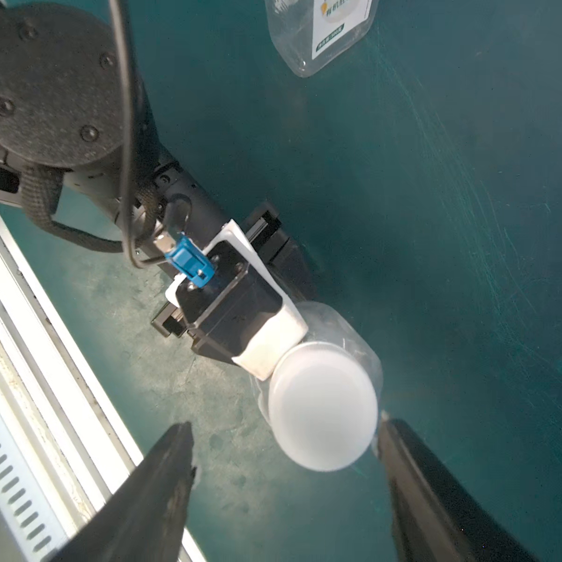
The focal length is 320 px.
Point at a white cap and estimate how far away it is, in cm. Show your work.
Position in the image: (322, 396)
Edge pixels: (268, 406), (377, 406)
Apparent size = 377 − 268 = 109 px
Real size ≈ 4.1 cm
Distance = focal length × real size ÷ apparent size = 320 × 4.1 ÷ 109 = 12.0 cm
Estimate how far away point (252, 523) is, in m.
0.27
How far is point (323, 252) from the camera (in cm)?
28.6
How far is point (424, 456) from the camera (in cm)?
7.8
